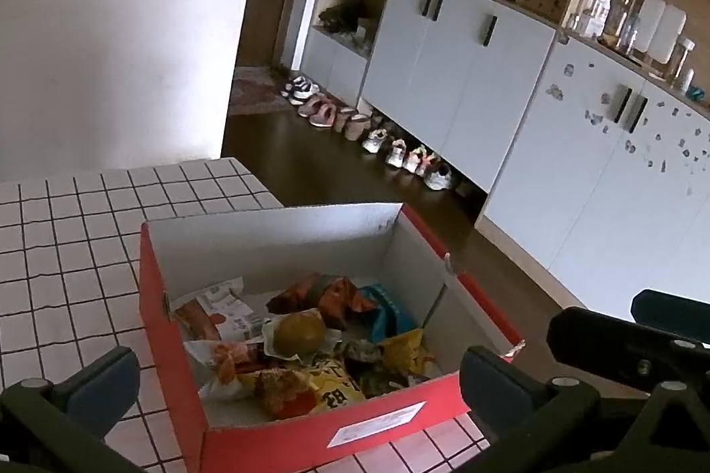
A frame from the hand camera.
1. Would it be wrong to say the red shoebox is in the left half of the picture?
no
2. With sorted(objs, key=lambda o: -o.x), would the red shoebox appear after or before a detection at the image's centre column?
after
